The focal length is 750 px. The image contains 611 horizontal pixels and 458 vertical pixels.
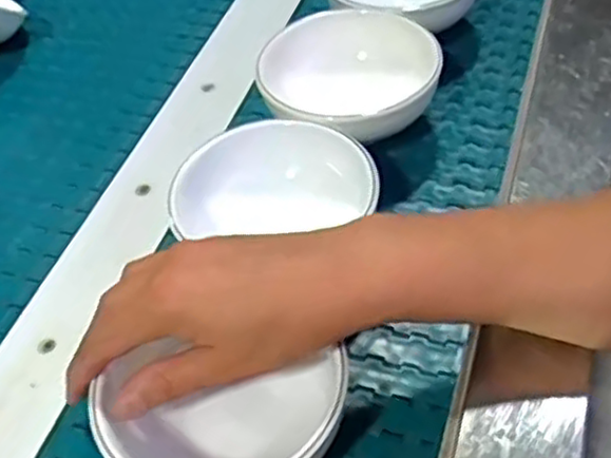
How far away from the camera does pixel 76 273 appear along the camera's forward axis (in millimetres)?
446

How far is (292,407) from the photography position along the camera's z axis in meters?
0.357

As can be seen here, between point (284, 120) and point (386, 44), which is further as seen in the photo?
point (386, 44)

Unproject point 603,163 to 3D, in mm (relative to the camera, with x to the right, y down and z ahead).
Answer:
(162, -36, 412)

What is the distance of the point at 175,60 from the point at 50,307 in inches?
9.54

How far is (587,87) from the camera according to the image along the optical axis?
45.9cm

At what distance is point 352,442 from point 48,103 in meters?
0.361

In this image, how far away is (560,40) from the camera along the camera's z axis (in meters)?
0.488

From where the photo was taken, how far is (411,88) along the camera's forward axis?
486 mm

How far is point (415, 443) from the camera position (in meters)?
0.358

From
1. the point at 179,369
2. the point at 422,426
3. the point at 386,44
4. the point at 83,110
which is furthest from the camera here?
the point at 83,110

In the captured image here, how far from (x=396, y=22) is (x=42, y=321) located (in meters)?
0.290

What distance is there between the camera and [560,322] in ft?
1.040

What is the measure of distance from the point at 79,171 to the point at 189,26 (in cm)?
17.7

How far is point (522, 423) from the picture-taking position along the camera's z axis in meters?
0.313

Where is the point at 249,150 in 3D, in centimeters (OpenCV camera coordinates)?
(-3.3, -4.6, 44.6)

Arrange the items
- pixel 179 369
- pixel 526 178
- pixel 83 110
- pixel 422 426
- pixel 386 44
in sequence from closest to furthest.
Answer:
pixel 179 369 → pixel 422 426 → pixel 526 178 → pixel 386 44 → pixel 83 110

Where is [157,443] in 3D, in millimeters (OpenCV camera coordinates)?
(-70, 101, 351)

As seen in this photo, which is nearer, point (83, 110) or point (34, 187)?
point (34, 187)

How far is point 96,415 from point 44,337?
109mm

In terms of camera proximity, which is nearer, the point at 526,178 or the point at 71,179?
the point at 526,178

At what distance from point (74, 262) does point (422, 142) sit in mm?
235

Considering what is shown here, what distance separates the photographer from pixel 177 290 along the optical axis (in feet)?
1.006
